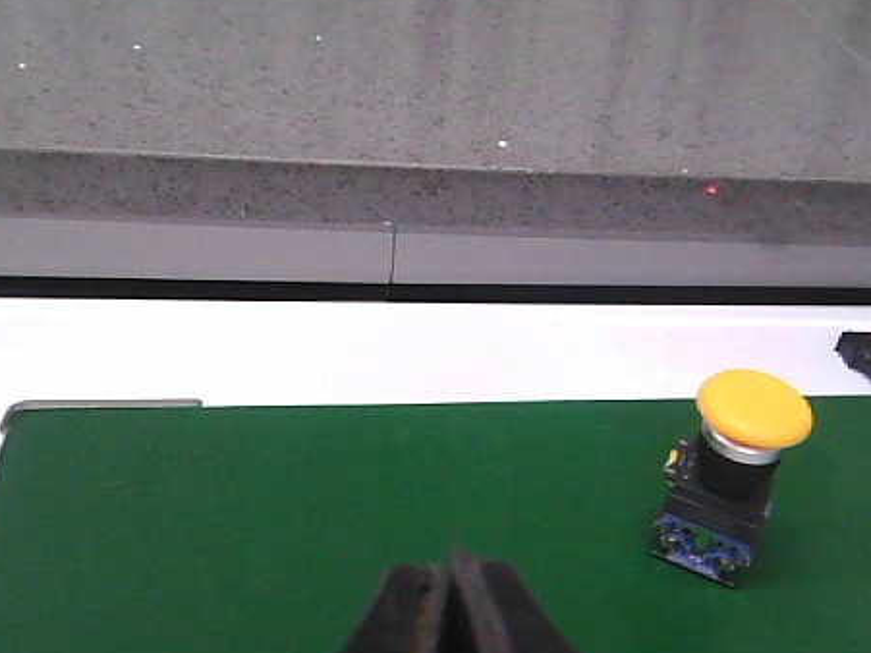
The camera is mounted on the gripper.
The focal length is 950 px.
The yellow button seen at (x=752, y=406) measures 0.04 m across.
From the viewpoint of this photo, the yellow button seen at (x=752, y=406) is 0.33 m away.
